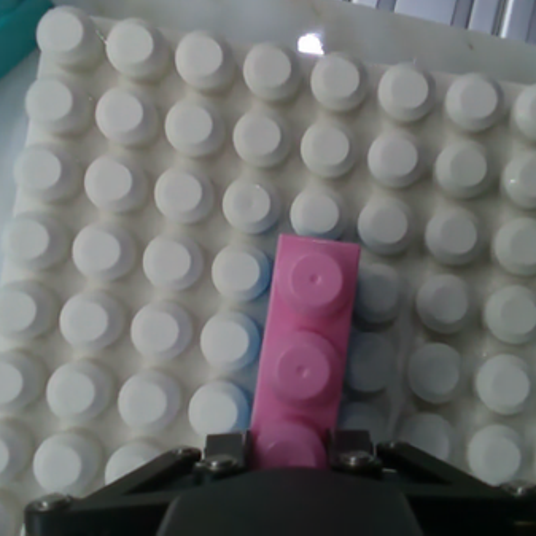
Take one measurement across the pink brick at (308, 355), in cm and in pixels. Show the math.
True size ≈ 3.1 cm
Edge pixels: (261, 349), (345, 361)
Apparent size = sqrt((345 - 261)^2 + (361 - 349)^2) = 85 px
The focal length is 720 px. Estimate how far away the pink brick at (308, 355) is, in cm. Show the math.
Depth = focal length * true size / apparent size = 720 * 3.1 / 85 = 26.3 cm
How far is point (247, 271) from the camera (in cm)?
32.4
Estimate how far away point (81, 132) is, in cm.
33.4
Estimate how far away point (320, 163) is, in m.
0.331
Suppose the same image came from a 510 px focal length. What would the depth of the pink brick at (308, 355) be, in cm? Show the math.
Depth = focal length * true size / apparent size = 510 * 3.1 / 85 = 18.6 cm
